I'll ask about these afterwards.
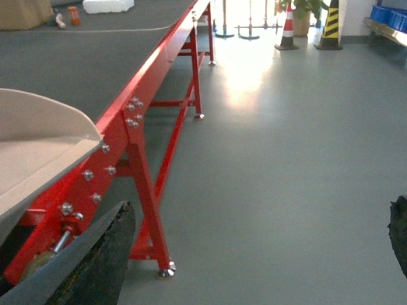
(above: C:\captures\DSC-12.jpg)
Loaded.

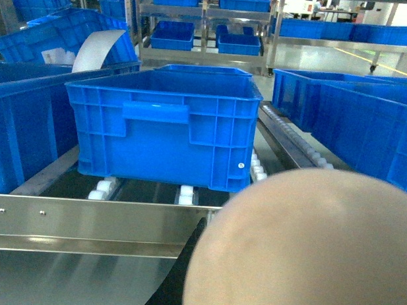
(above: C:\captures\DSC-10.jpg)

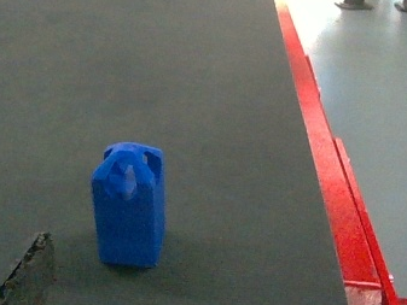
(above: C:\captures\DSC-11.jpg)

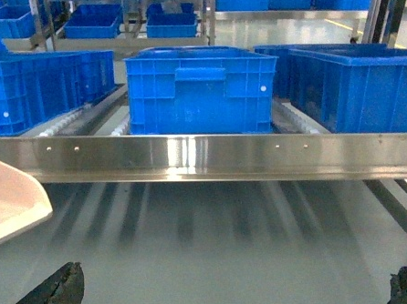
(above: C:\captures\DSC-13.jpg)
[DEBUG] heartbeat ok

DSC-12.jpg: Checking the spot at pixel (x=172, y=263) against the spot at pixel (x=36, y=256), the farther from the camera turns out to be the spot at pixel (x=172, y=263).
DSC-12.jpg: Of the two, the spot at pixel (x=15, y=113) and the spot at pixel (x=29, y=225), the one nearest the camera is the spot at pixel (x=15, y=113).
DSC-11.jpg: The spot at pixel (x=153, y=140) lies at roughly 535 mm from the camera.
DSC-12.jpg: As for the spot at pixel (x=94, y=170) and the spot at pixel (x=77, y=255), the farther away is the spot at pixel (x=94, y=170).
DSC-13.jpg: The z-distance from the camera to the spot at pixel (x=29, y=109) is 845 mm.
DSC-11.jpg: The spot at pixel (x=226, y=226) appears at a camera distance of 417 mm.
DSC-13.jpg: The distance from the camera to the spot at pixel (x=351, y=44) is 1219 mm.
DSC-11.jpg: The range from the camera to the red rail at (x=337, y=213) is 444 mm.
